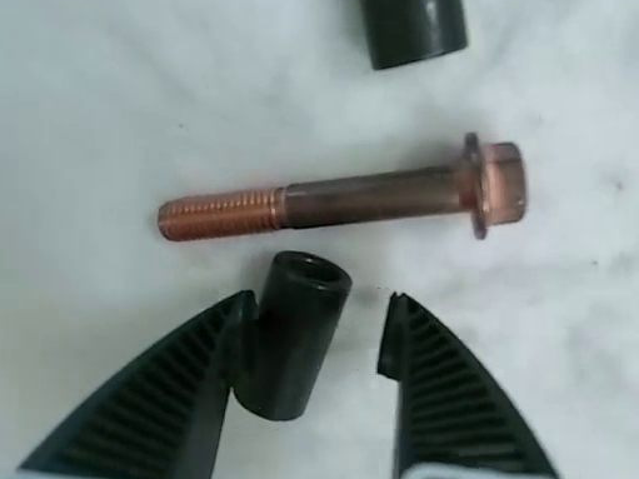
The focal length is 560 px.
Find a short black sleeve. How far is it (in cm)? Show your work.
Pixel: (291, 349)
Edge pixels: (257, 416), (318, 257)
Size in the image = √((318 - 257)² + (416 - 257)²) = 170 px
Physical size ≈ 3.9 cm
Depth = focal length · physical size / size in the image = 560 · 3.9 / 170 = 12.8 cm
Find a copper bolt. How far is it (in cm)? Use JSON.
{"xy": [342, 199], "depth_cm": 12.1}
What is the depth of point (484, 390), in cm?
10.0
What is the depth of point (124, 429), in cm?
9.4
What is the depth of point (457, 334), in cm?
13.1
